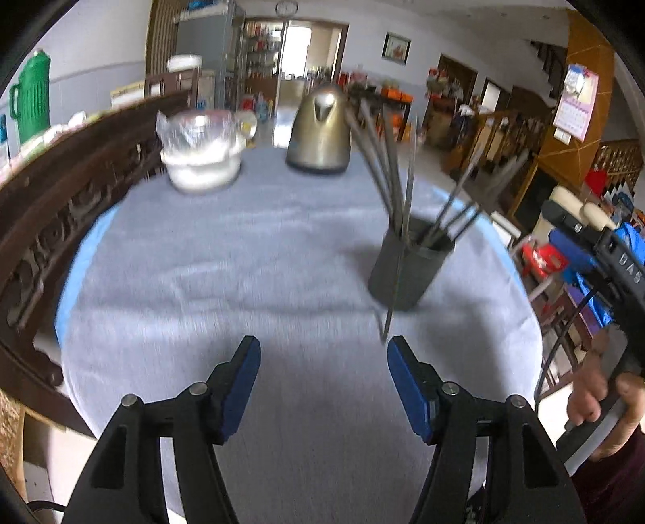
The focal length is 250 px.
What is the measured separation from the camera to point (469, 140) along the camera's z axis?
2303 mm

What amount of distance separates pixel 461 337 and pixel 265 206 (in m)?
0.38

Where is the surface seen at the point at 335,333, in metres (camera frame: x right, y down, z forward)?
(0.015, 0.062, 0.267)

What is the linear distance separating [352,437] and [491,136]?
3456 millimetres

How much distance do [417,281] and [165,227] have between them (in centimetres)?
38.7

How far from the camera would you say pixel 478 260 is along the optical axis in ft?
1.35

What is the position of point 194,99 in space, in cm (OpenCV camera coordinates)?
(-75.3, -105.0, 103.9)

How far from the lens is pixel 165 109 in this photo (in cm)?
49.5

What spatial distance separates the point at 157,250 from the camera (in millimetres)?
309

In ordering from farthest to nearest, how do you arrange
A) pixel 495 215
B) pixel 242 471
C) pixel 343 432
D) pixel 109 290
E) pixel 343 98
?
pixel 495 215, pixel 343 98, pixel 109 290, pixel 343 432, pixel 242 471

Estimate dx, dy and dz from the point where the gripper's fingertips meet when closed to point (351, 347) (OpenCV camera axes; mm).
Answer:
(32, 41, 127)

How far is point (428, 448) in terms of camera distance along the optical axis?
18.5cm

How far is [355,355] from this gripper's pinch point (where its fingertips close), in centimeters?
13.5

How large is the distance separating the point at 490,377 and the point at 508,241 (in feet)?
6.00

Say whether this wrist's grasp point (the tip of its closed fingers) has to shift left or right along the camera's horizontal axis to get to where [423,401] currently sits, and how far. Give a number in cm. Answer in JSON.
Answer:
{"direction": "right", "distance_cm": 3.4}

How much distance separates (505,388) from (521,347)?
0.287ft

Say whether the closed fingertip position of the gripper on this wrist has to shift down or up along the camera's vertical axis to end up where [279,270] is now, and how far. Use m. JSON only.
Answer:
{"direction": "up", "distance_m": 0.043}

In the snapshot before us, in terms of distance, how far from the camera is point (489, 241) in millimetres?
450

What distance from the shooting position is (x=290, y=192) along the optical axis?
1.549 feet

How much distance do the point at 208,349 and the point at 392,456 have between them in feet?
0.69

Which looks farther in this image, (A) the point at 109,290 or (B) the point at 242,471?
(A) the point at 109,290

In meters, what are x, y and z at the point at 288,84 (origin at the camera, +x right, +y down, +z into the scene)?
(-0.605, -3.531, 3.521)

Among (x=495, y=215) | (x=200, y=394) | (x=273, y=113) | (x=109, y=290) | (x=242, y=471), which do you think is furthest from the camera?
(x=273, y=113)

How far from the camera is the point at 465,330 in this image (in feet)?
0.96

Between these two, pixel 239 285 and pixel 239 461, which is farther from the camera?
pixel 239 285

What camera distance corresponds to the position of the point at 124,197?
40.8 centimetres

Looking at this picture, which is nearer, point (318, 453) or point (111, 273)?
point (318, 453)
